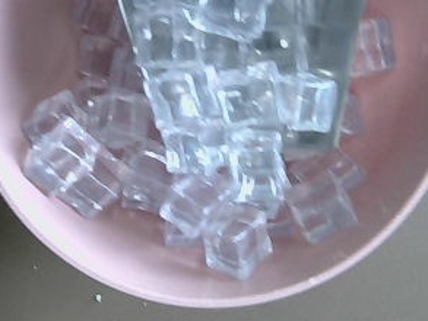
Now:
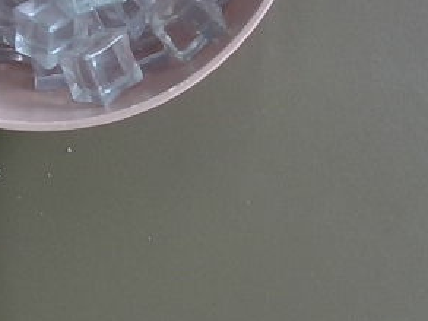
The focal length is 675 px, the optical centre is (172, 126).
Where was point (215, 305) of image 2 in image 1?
out of view
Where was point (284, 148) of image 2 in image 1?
[362, 299]
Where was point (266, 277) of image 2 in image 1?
out of view
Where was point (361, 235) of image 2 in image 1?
out of view
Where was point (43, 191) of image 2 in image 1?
[138, 319]
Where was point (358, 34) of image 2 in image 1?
out of view
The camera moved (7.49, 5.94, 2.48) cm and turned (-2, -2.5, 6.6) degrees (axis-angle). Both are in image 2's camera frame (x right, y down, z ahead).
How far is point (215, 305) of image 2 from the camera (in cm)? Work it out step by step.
Same point in image 1: out of view, so can't triangulate
Estimated depth: about 35.9 cm
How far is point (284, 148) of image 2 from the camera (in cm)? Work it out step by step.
Same point in image 1: (362, 299)
Lens distortion: small
Corrected for the turn = (362, 299) rotated by (2, 2.5, -6.6) degrees = (410, 252)
Parallax in x = 410 - 284 = 126 px
Pixels from centre = 410 - 172 = 238 px
Depth = (focal length * move right - pixels from centre * move ahead) / parallax = (675 * 7.49 - 238 * 2.48) / 126 = (5055.75 - 590.24) / 126 = 4465.51 / 126 = 35.4 cm
